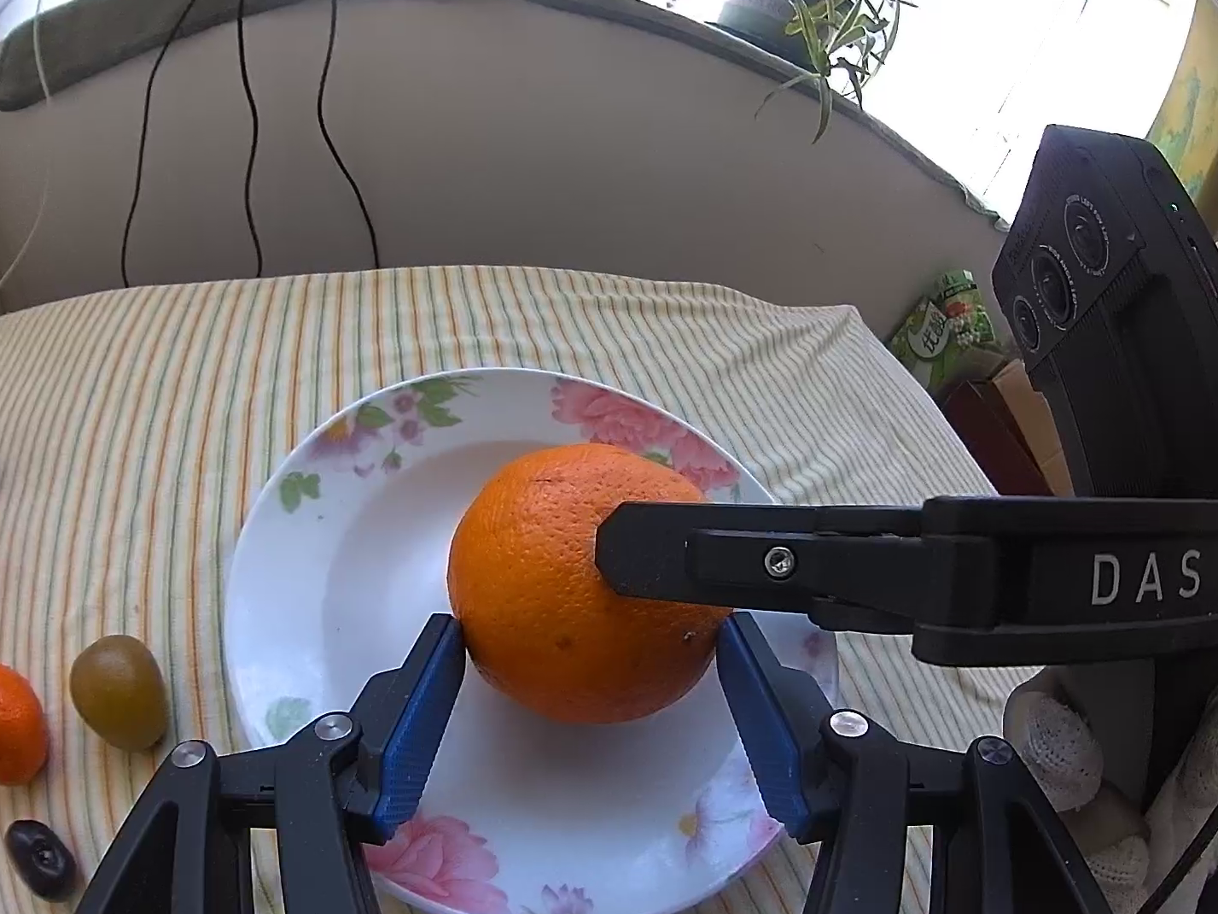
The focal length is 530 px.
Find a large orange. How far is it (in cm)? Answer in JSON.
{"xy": [551, 637], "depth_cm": 10.3}
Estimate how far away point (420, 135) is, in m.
0.323
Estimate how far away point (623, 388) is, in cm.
25.3
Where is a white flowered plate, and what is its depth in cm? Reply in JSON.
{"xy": [542, 827], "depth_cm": 10.9}
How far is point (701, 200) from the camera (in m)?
0.455
